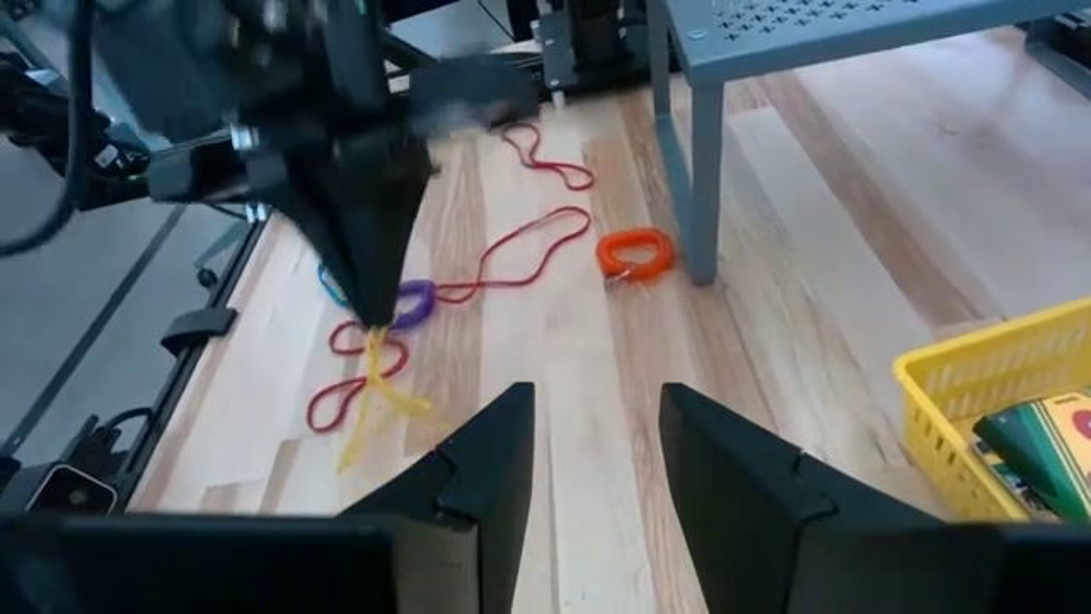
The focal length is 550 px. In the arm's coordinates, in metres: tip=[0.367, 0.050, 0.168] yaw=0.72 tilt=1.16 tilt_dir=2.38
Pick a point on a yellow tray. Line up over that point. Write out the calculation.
Yellow tray: pixel (1020, 360)
Spot straight below the gripper: below the picture
Offset right in the picture ≈ 0.175 m
Offset up in the picture ≈ 0.093 m
Picture right, in the arm's axes = (cos(yaw), sin(yaw)) = (cos(0.72), sin(0.72)) = (0.752, 0.659)
Picture up, in the arm's axes = (-sin(yaw), cos(yaw)) = (-0.659, 0.752)
Move = offset right × picture right + offset up × picture up = 0.175 × (0.752, 0.659) + 0.093 × (-0.659, 0.752) = (0.070, 0.185) m
Target = tip + move = (0.367, 0.050) + (0.070, 0.185) = (0.437, 0.235) m
Distance to move = √(0.070² + 0.185²) = 0.198 m
Lined up already (within 0.02 m)? 0.198 ≥ 0.02, so no
